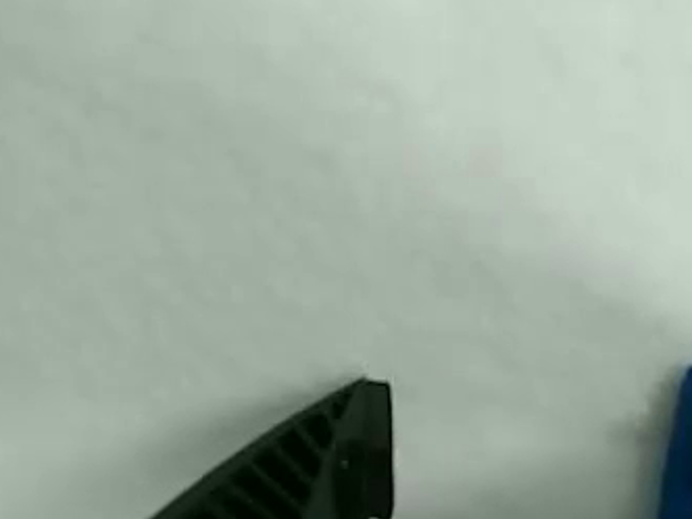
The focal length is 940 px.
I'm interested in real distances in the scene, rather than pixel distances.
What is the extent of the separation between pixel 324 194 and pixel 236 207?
0.042ft

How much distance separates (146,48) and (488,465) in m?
0.078

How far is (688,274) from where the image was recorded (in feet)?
0.436

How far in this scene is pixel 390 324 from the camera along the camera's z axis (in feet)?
0.456

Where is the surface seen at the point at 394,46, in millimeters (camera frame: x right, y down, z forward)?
(7, -29, 129)

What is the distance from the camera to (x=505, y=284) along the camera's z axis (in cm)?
13.6

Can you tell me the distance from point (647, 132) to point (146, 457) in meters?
0.088

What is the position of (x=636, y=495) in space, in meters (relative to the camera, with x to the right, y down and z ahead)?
(0.045, 0.036, 0.141)

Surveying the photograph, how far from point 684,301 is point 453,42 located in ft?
0.164

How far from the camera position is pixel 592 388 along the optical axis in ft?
0.451

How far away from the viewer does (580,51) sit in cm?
12.6

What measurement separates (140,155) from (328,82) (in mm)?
29

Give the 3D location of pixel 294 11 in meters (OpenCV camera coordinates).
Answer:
(-0.007, -0.034, 0.129)

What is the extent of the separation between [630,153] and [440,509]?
0.200 feet

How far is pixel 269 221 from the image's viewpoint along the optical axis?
0.137 meters

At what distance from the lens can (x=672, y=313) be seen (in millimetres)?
134

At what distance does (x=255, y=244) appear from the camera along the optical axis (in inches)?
5.43

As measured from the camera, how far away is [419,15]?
128 mm
